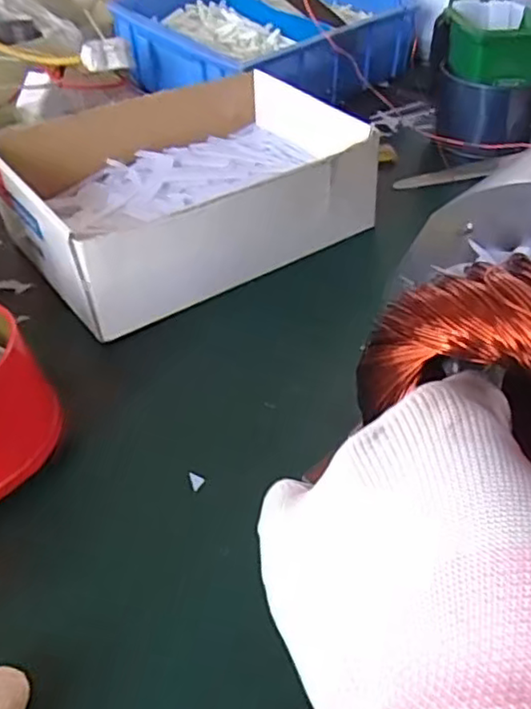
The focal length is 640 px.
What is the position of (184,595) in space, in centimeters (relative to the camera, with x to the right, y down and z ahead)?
(-3.4, 10.9, 30.1)

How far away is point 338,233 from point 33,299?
226 mm

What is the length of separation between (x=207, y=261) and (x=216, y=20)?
0.418 m

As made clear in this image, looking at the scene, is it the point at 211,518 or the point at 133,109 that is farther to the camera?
the point at 133,109

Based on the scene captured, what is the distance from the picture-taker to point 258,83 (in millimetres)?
569

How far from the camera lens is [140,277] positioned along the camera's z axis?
1.351ft

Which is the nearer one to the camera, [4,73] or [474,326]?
[474,326]

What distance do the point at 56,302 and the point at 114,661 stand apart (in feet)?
0.866

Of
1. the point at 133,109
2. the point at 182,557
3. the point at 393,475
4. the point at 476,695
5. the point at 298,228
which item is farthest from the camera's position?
the point at 133,109

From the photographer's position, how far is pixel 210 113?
1.904ft

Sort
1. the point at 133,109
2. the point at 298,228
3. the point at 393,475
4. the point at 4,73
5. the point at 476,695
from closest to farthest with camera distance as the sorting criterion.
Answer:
1. the point at 476,695
2. the point at 393,475
3. the point at 298,228
4. the point at 133,109
5. the point at 4,73

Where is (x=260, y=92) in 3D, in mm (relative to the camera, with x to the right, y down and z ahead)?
(-1, -232, 571)

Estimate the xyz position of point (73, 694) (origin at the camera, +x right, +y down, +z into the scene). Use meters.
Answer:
(-0.074, 0.136, 0.273)

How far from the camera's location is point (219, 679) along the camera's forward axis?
0.884 ft

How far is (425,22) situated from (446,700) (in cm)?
78.5

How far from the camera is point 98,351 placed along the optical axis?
1.397ft

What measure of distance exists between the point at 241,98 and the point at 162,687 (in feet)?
1.564

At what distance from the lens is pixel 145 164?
52.9 cm

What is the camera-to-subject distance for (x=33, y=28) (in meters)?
0.685

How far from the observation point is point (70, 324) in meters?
0.453

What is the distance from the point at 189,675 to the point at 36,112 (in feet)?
1.694

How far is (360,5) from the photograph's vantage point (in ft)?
2.528
